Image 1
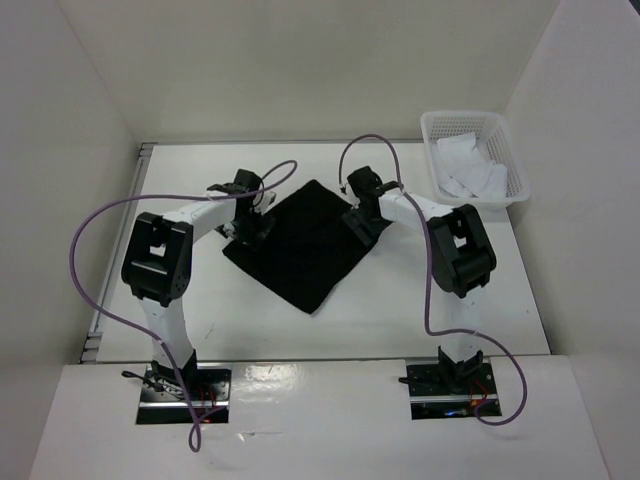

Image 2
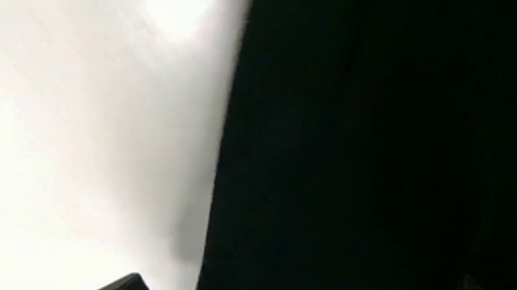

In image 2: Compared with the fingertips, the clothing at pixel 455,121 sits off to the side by 3.7cm to the right.
